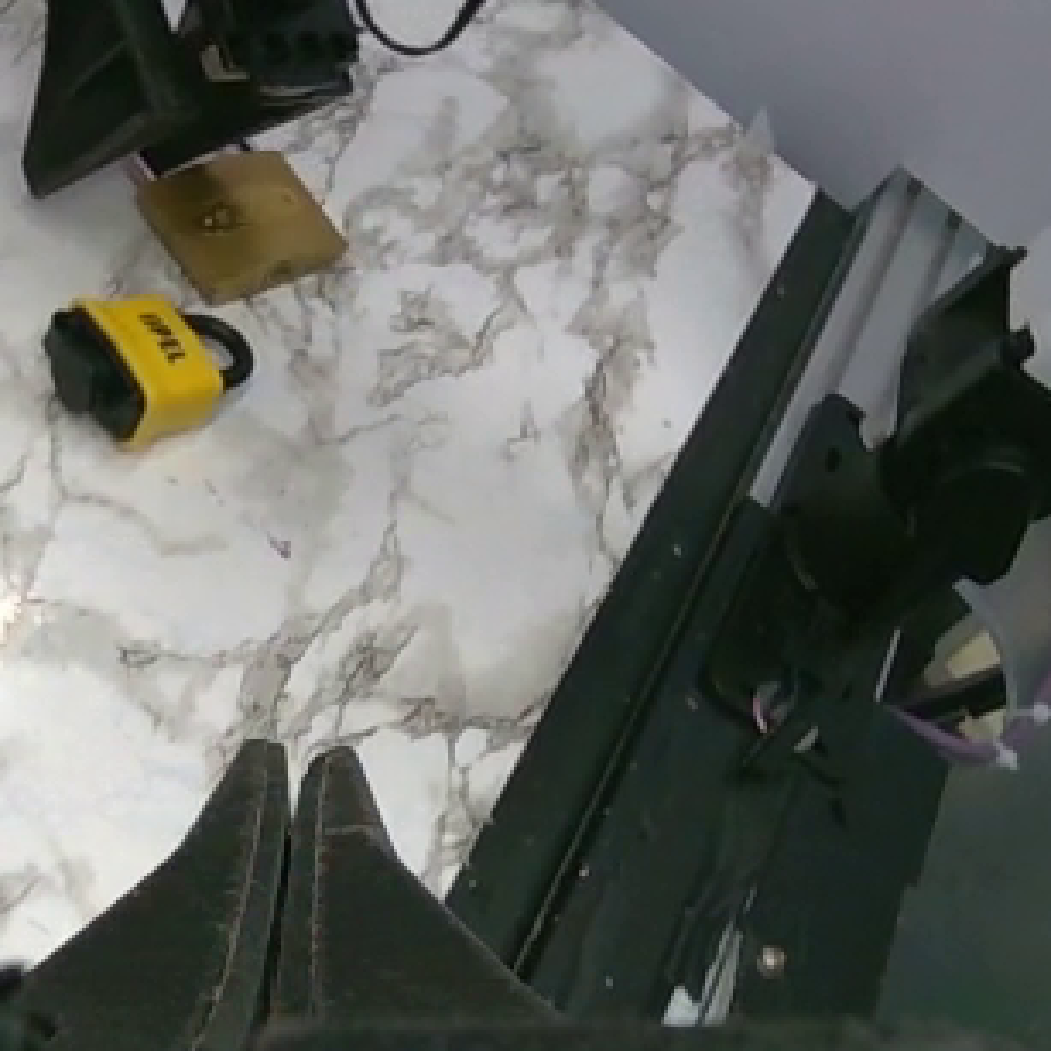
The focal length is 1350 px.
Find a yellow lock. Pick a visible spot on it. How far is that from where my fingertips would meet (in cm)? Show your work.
Where the fingertips would meet: at (300, 774), depth ≈ 14.9 cm
Yellow lock: at (131, 357), depth ≈ 42.9 cm
Forward = object depth − fingertip depth = 42.9 − 14.9 = 28.0 cm
Right of the fingertips ≈ -6.6 cm
Down from the fingertips ≈ -9.8 cm
Distance = √(forward² + right² + down²) = √(28.0² + (-6.6)² + (-9.8)²) = 30.4 cm
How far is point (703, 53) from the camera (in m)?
0.741
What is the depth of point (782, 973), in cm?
46.2
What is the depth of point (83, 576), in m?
0.421
